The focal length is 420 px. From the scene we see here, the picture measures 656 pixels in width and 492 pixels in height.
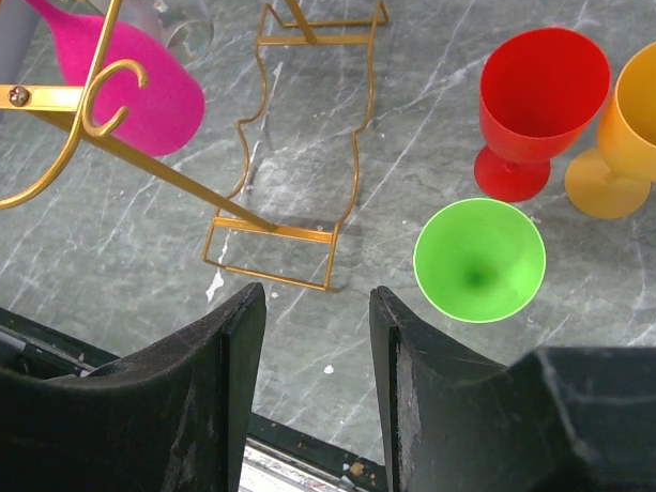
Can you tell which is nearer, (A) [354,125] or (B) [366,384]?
(B) [366,384]

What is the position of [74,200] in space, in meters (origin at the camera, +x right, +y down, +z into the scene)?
(-0.377, -0.068, 0.625)

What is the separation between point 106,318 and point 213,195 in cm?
33.3

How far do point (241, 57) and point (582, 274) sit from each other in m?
0.499

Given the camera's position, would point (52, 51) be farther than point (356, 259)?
Yes

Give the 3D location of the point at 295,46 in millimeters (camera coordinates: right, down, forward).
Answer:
(-42, -265, 553)

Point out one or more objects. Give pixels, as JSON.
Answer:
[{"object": "green glass", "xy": [477, 260]}]

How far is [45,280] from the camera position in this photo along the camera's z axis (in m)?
0.614

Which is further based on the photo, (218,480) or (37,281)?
(37,281)

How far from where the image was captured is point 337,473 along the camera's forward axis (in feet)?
1.469

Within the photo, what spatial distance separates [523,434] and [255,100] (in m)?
0.570

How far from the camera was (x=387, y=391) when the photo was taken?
106mm

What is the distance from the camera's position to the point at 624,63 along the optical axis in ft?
1.388

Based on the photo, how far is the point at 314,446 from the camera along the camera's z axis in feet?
1.510

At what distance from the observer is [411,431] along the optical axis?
0.287ft

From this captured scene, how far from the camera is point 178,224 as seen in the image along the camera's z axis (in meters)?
0.558

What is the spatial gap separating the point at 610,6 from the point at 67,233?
74.5cm

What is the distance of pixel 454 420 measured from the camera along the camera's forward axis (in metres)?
0.060
